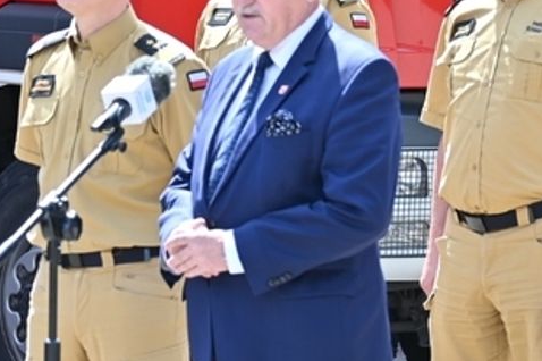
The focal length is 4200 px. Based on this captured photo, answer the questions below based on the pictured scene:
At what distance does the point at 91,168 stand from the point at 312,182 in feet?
2.19

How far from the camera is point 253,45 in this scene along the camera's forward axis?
9467 millimetres

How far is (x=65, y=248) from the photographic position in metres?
10.4

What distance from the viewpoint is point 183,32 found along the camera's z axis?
14098 millimetres

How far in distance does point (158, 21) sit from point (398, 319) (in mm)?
1454

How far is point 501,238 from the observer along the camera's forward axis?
11.1 m

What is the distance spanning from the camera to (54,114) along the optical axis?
34.5 ft

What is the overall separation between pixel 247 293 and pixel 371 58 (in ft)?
1.91

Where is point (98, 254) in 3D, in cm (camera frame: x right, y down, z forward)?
(-42, 18, 1034)

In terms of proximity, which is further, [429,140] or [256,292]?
[429,140]

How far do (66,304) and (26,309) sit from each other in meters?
4.51

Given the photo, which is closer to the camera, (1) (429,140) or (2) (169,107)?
(2) (169,107)

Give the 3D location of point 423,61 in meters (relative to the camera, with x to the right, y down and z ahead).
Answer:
(0.51, -0.40, 14.18)

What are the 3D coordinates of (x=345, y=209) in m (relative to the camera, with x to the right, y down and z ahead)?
(0.16, 0.06, 8.98)

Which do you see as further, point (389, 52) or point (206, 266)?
point (389, 52)

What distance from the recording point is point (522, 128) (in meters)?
11.0

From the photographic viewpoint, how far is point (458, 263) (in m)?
11.2

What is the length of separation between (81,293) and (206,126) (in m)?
0.94

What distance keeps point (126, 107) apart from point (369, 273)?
3.03 feet

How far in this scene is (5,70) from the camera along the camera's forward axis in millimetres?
14640

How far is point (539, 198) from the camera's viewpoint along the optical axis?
434 inches
